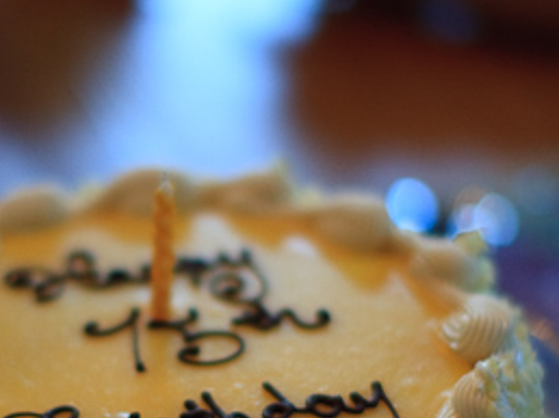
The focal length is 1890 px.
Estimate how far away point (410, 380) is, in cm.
59.8
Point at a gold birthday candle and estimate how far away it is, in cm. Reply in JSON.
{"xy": [161, 250], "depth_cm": 61.4}
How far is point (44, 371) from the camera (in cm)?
60.3
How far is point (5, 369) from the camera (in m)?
0.604
